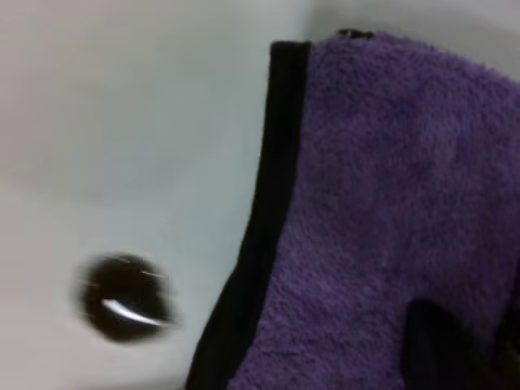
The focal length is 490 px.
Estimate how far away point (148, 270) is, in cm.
14.6
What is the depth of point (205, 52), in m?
0.13
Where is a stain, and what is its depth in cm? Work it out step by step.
Position in the image: (124, 296)
Edge pixels: (113, 254), (134, 341)
Span in pixels = sqrt((134 - 113)^2 + (341 - 254)^2) = 89 px
Actual span ≈ 2.7 cm
Depth = focal length * actual span / span in pixels = 490 * 2.7 / 89 = 14.9 cm
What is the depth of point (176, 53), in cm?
13.2
